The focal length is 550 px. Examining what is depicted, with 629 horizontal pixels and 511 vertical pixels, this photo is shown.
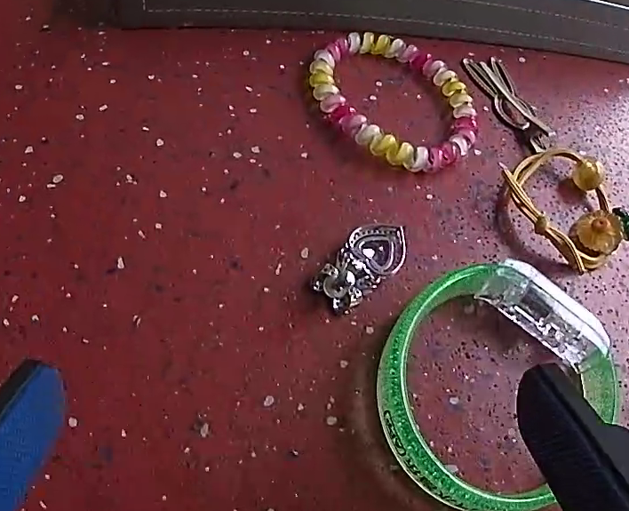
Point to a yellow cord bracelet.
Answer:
[569,206]

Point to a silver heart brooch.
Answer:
(360, 264)

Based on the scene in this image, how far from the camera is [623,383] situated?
0.529 ft

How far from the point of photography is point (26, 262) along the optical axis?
0.498ft

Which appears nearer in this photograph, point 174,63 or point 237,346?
point 237,346

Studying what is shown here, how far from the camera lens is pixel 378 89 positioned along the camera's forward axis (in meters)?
0.209

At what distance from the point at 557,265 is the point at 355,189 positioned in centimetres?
7.7

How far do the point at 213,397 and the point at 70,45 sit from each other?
156 millimetres

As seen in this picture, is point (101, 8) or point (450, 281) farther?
point (101, 8)

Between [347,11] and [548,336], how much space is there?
15.0 centimetres

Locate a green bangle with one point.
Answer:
(489, 393)

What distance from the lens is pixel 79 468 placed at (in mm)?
126

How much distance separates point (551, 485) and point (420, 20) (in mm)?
195

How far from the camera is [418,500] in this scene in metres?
0.136

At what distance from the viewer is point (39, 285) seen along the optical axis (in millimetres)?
149

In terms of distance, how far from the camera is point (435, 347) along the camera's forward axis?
0.159 meters

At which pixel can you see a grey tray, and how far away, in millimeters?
[373, 6], 212 millimeters

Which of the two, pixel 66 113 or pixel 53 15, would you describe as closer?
pixel 66 113

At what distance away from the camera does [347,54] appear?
0.212m

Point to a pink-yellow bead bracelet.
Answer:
[391,99]

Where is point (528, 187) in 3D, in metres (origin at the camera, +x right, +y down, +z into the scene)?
(0.081, -0.024, 0.196)

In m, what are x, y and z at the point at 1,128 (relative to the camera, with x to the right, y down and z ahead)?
(-0.115, -0.045, 0.175)
